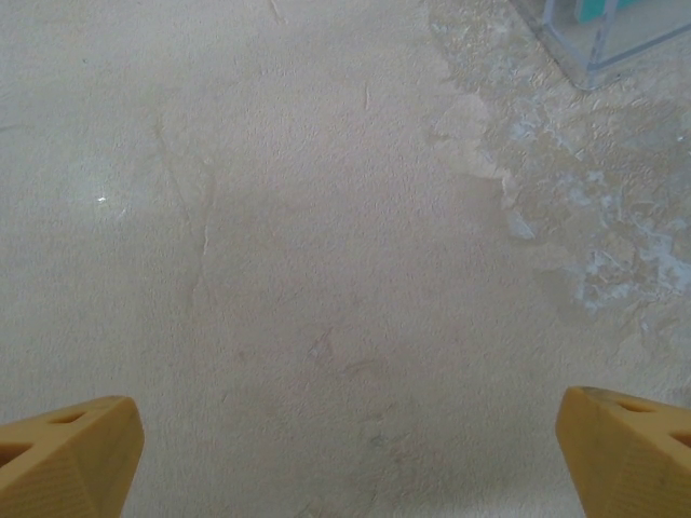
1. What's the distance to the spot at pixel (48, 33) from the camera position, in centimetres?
19.5cm
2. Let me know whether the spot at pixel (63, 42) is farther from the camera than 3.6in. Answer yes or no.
yes
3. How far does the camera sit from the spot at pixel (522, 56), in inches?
6.7in
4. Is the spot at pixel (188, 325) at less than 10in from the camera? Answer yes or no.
yes
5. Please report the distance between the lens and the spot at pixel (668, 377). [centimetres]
13.4cm
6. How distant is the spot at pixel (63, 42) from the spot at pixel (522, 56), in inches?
8.1in
